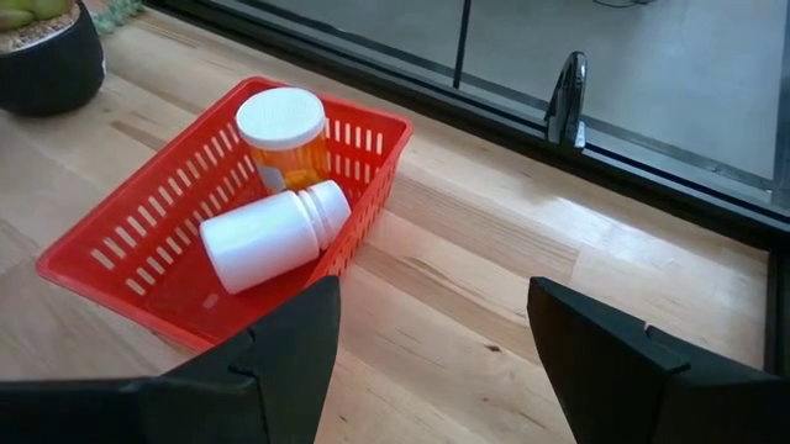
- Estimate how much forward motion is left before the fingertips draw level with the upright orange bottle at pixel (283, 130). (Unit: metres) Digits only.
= 0.106
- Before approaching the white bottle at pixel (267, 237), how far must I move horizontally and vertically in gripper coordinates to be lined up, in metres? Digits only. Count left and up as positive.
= [+0.077, -0.020]
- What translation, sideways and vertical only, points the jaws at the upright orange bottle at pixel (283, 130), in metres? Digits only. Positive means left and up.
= [+0.071, +0.028]
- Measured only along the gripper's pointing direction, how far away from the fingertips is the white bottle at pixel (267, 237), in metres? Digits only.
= 0.085
